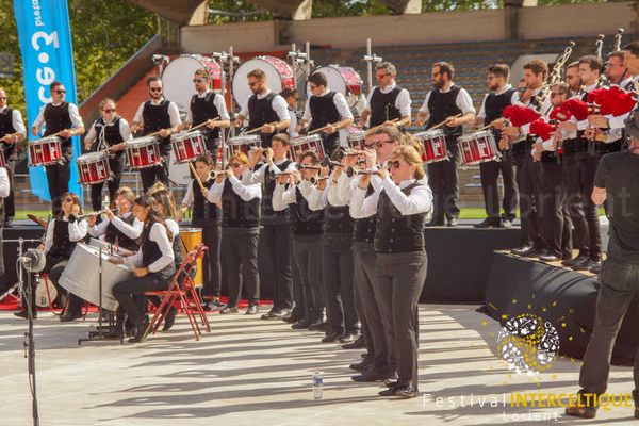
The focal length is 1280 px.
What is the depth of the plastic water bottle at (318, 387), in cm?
936.7
